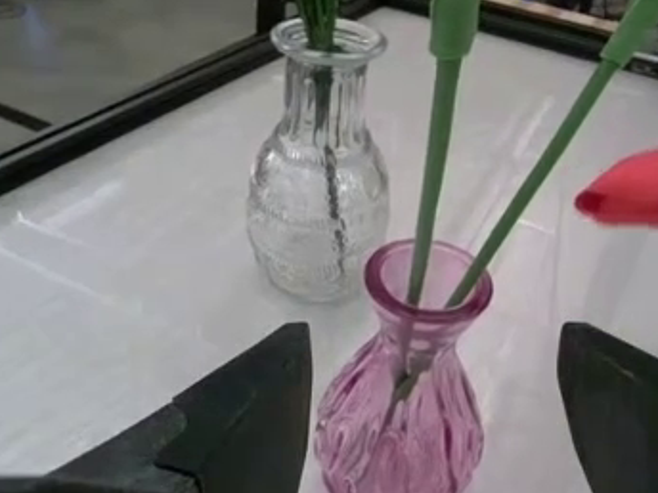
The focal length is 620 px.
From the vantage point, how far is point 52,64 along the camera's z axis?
2.496m

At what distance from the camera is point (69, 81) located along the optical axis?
2.388 meters

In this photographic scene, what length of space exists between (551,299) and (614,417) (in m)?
0.280

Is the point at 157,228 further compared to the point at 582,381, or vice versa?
the point at 157,228

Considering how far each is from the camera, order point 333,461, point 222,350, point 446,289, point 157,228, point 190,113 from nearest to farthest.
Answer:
point 446,289 → point 333,461 → point 222,350 → point 157,228 → point 190,113

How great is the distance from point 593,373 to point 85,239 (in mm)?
329

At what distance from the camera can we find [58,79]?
239.3 cm

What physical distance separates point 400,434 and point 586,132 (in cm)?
41.2

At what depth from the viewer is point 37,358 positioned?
0.969 feet

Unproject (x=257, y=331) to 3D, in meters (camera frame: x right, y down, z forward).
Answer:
(-0.035, 0.043, 0.315)

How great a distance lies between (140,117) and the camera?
471 mm

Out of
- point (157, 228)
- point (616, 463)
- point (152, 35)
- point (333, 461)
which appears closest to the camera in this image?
point (616, 463)

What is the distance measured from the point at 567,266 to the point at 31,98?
2298mm

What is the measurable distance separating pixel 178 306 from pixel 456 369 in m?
0.174

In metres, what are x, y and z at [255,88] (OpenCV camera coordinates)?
(-0.062, -0.135, 0.539)

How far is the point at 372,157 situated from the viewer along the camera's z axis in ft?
0.983

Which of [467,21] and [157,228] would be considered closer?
[467,21]

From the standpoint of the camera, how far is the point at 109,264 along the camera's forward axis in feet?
1.143

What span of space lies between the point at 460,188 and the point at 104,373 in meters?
0.263

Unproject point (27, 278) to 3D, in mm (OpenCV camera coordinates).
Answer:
(-156, 17, 336)

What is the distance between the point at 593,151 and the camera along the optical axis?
0.493 meters

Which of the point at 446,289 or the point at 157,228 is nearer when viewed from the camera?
the point at 446,289

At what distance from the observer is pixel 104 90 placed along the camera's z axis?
7.719 feet
